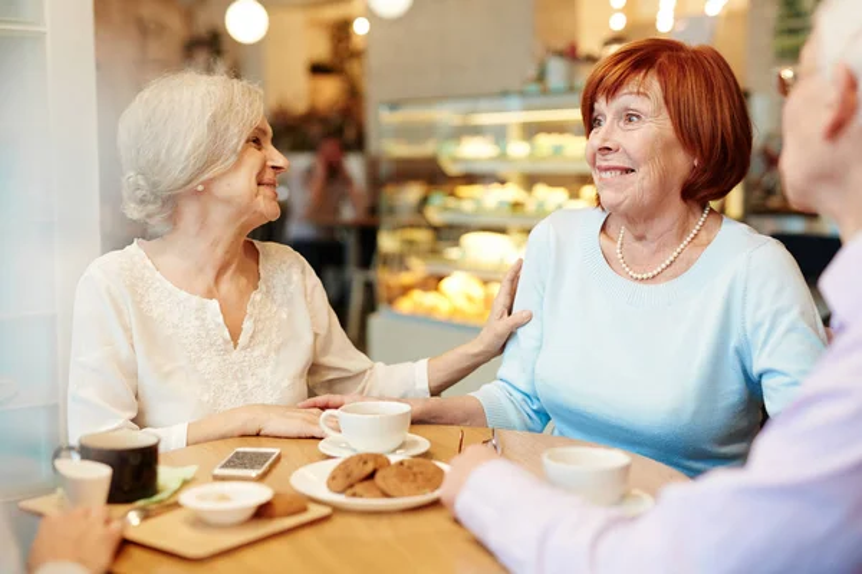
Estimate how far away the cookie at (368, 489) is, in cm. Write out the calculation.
Endpoints: (344, 494), (384, 494)
True span ≈ 6.3 cm
Apparent span = 384 − 344 = 40 px
Focal length ≈ 940 px
Distance from the camera = focal length × true span / apparent span = 940 × 6.3 / 40 = 148.1 cm
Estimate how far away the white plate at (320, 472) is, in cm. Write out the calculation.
Endpoints: (289, 479), (439, 496)
True span ≈ 23.5 cm
Apparent span = √((439 − 289)² + (496 − 479)²) = 151 px
Distance from the camera = focal length × true span / apparent span = 940 × 23.5 / 151 = 146.3 cm
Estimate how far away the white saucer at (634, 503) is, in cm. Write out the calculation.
Endpoints: (645, 492), (625, 514)
True span ≈ 4.4 cm
Apparent span = √((645 − 625)² + (514 − 492)²) = 30 px
Distance from the camera = focal length × true span / apparent span = 940 × 4.4 / 30 = 137.9 cm
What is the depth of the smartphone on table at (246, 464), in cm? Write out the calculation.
Endpoints: (212, 476), (280, 451)
True span ≈ 13.0 cm
Apparent span = √((280 − 212)² + (476 − 451)²) = 72 px
Distance from the camera = focal length × true span / apparent span = 940 × 13.0 / 72 = 169.7 cm
